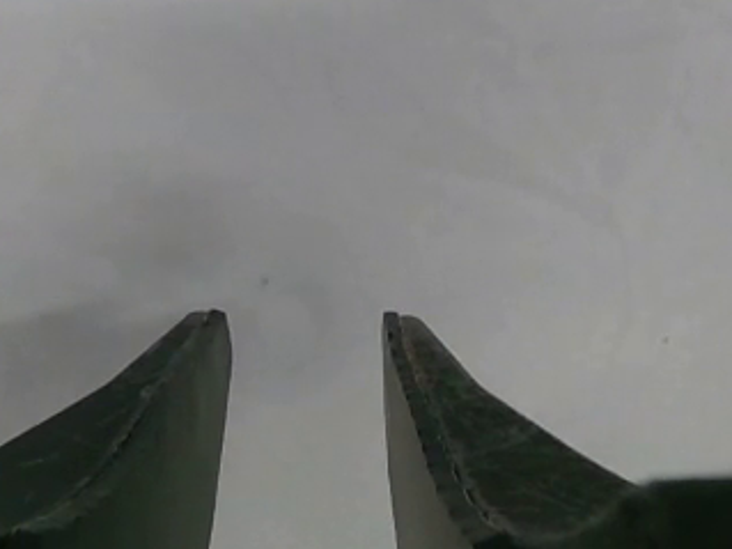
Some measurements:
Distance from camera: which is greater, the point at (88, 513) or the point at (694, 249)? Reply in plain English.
The point at (694, 249), it's more distant.
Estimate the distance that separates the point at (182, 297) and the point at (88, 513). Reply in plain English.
Somewhere around 115 mm.
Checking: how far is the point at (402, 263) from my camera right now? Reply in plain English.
Its depth is about 210 mm.
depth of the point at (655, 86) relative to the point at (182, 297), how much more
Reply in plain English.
by 47 mm
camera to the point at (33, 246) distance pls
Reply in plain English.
The point at (33, 246) sits about 172 mm away.
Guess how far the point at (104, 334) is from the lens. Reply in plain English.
Roughly 182 mm from the viewpoint.
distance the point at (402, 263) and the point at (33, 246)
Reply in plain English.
Close to 82 mm.
